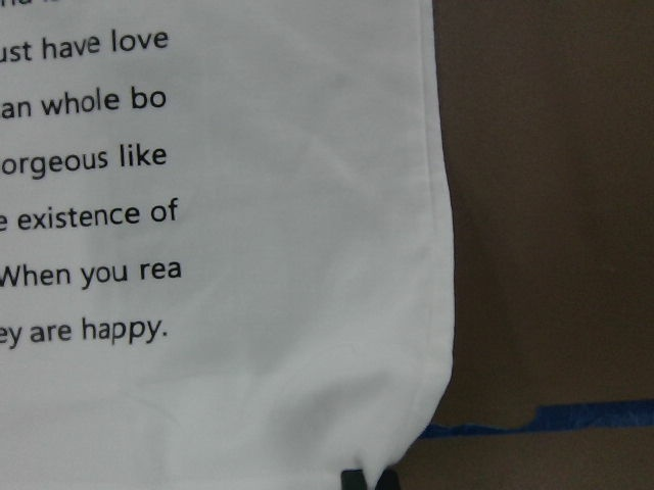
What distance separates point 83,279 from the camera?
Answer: 0.186 m.
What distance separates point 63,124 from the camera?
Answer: 0.187 m.
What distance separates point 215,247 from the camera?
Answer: 0.185 m.
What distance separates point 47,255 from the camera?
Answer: 0.187 m.
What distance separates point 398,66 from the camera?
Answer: 0.182 m.
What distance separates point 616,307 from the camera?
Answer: 0.180 m.
